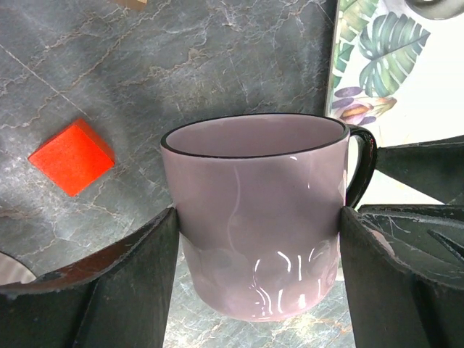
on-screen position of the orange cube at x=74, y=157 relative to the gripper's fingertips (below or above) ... Above.
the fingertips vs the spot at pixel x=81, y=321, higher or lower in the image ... Higher.
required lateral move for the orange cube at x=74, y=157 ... Left.
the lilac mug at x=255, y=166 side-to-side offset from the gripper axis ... Left 0.1cm.
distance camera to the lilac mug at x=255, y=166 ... 11.1cm.
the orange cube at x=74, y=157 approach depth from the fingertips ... 1.5cm.
